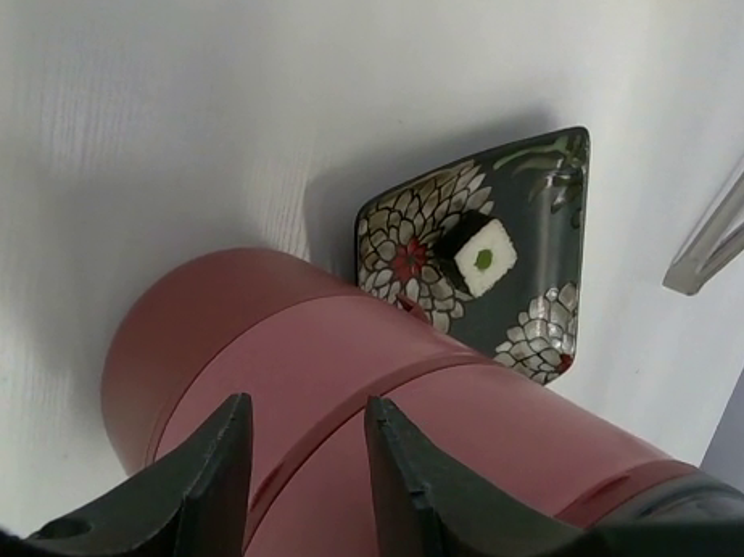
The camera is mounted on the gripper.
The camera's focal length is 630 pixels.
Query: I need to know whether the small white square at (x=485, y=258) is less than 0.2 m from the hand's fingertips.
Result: nope
